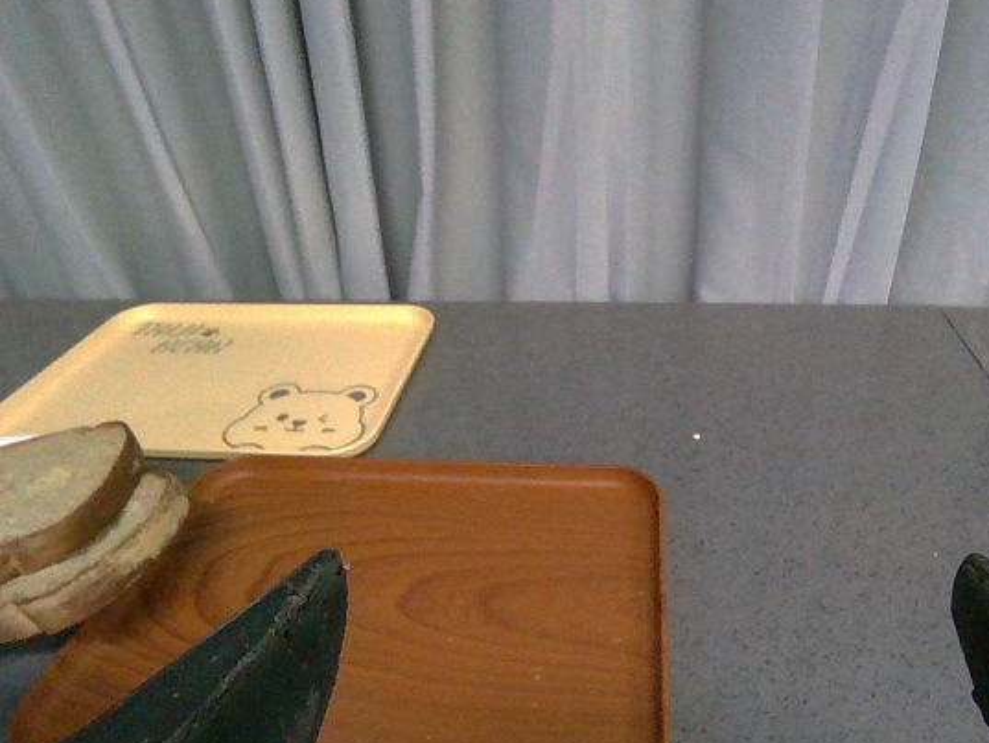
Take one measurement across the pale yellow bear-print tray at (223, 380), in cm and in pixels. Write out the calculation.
True span ≈ 31.7 cm
Edges: (32, 380), (406, 380)
Span in pixels = 406 - 32 = 374 px
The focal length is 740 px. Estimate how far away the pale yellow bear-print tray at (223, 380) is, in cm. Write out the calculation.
Distance = focal length * true span / span in pixels = 740 * 31.7 / 374 = 62.7 cm
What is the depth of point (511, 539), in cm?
44.9
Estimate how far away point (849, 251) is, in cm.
66.3
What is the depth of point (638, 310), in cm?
71.4
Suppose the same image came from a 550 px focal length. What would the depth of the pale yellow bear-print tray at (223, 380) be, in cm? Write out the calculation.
Distance = focal length * true span / span in pixels = 550 * 31.7 / 374 = 46.6 cm
